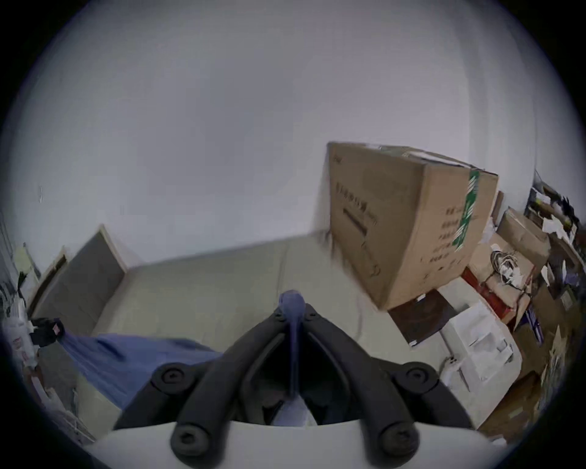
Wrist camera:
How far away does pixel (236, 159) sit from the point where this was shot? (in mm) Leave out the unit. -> 736
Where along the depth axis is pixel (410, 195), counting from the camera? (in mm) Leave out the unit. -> 317
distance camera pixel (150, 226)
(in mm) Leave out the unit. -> 788
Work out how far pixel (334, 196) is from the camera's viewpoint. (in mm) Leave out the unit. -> 821
